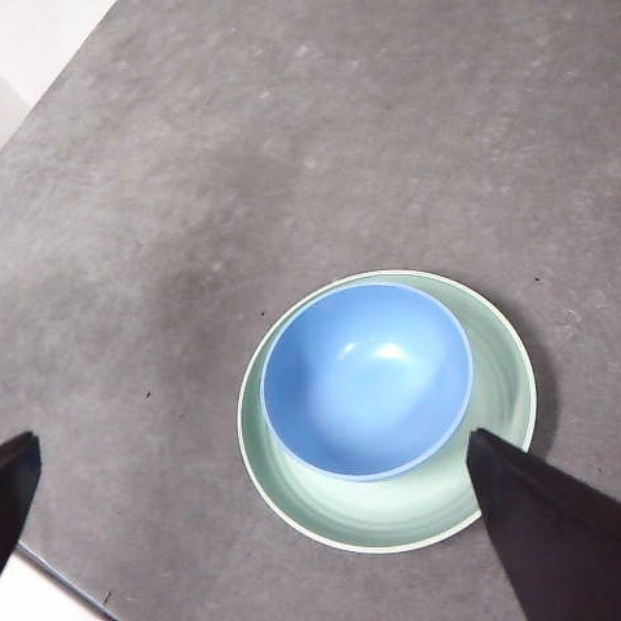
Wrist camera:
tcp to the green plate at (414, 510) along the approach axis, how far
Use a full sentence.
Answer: To be level with the green plate at (414, 510), the gripper must still advance 192 millimetres.
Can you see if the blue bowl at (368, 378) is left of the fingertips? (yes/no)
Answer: No.
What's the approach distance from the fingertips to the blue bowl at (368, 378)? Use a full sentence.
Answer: Projected onto the approach axis, the distance from the fingertips to the blue bowl at (368, 378) comes to 276 millimetres.
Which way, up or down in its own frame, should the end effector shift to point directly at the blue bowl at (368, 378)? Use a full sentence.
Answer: In gripper coordinates, pointing straight at the blue bowl at (368, 378) requires the gripper to move down.
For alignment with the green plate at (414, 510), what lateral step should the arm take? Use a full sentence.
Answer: The horizontal offset in the image from the tool tip to the green plate at (414, 510) is 100 millimetres to the right.
